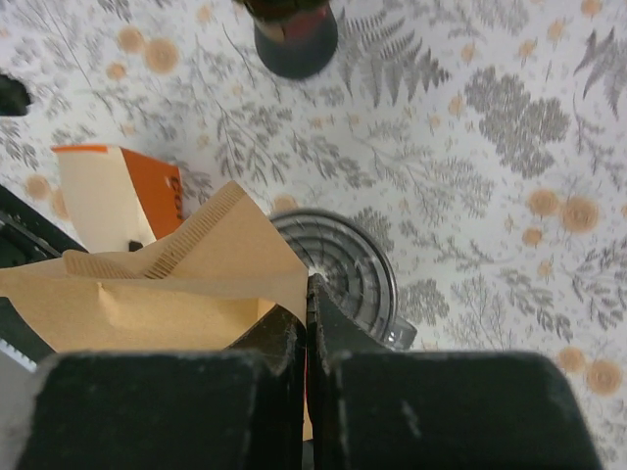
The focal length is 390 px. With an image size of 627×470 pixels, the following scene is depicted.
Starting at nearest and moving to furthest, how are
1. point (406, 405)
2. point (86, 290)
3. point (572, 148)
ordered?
1. point (406, 405)
2. point (86, 290)
3. point (572, 148)

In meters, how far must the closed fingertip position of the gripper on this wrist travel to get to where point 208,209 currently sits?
0.049

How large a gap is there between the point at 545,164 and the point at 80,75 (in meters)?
0.531

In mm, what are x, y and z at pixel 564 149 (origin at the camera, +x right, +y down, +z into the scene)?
(274, -94, 412)

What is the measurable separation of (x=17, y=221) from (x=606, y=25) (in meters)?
0.698

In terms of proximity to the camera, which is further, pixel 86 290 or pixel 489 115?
pixel 489 115

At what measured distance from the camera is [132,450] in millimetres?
29

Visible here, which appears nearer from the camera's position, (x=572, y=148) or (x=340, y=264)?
(x=340, y=264)

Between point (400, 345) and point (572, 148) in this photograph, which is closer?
point (400, 345)

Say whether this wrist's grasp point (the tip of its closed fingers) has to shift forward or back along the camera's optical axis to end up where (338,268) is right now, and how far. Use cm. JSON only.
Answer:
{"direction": "forward", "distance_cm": 12.0}

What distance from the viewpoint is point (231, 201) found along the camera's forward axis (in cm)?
15.9

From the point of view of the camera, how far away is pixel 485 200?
1.374ft

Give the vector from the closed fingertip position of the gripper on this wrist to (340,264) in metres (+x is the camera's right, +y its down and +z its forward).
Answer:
(0.022, 0.002, 0.114)

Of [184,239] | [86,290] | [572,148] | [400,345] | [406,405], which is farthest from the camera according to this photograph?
[572,148]

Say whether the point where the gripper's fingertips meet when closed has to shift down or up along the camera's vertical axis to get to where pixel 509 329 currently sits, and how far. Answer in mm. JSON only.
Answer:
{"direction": "down", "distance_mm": 86}

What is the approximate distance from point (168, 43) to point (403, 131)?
283 millimetres

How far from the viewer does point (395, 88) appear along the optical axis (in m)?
0.419

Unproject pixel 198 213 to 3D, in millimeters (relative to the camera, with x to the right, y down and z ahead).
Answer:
(-44, -9, 150)

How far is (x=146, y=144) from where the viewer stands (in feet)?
1.432

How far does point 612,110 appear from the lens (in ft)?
1.338

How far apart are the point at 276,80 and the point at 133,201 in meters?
0.211

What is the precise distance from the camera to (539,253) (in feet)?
1.372

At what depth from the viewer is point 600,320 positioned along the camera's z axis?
1.371 feet

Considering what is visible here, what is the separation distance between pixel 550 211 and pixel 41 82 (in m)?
0.593

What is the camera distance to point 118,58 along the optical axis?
434 millimetres

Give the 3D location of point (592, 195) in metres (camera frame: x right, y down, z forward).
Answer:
(0.305, -0.045, 0.413)

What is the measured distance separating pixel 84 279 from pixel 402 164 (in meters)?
0.358
